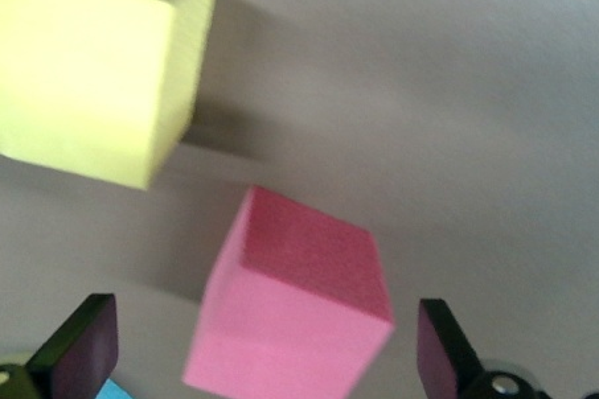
1. Which half of the frame is the worse place to drop a tool that must not touch the yellow cube at x=73, y=61, left or right?
left
2. If the aim is to nudge the crimson cube at x=290, y=308 so it ends up nearer the yellow cube at x=73, y=61, should the gripper contact the crimson cube at x=290, y=308 on its left or right side from the camera's perspective?
right
3. Suppose the image is mirrored top-to-bottom; is the yellow cube at x=73, y=61 then positioned lower in it than the crimson cube at x=290, y=308?
yes
